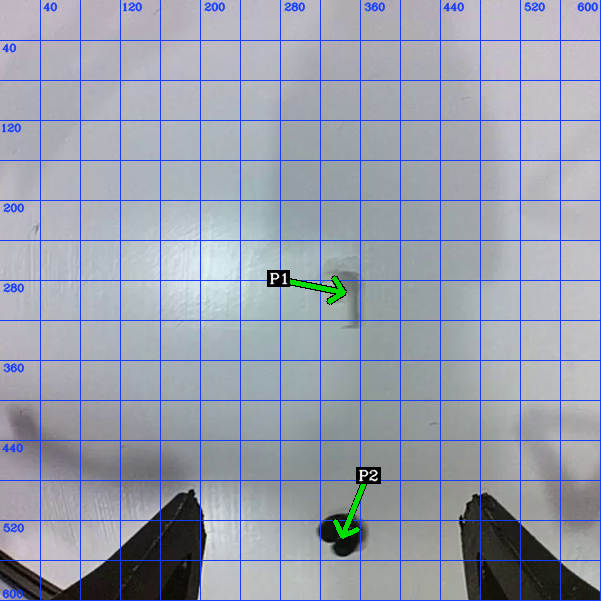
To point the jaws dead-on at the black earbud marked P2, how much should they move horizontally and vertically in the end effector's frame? Right 0.4 centimetres; down 13.6 centimetres.
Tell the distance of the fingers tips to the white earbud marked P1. Around 14.8 centimetres.
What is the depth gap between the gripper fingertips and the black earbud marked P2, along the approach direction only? Around 8.4 centimetres.
